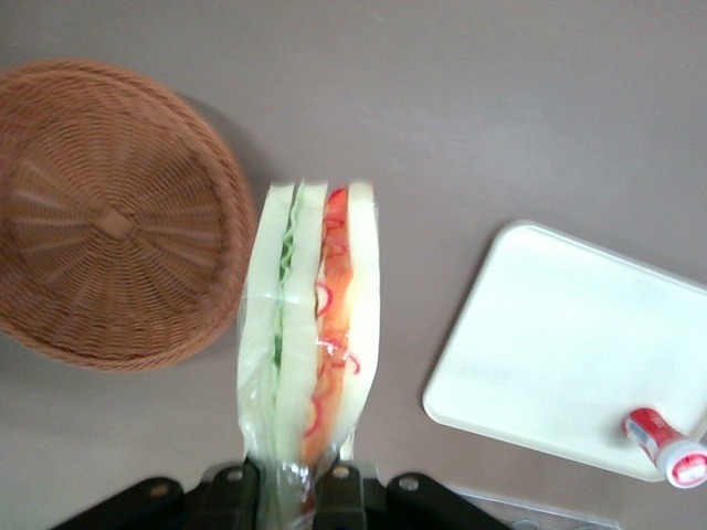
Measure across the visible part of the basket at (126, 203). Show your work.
Real size ≈ 28.8 cm
Opposite edges: (127, 71), (127, 370)
Size in the image = 370 - 71 = 299 px
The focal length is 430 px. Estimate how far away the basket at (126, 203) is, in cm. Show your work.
Depth = focal length * real size / size in the image = 430 * 28.8 / 299 = 41.4 cm
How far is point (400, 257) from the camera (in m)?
0.48
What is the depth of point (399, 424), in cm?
53.8
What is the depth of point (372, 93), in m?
0.43
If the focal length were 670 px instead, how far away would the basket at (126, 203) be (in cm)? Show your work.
Depth = focal length * real size / size in the image = 670 * 28.8 / 299 = 64.5 cm
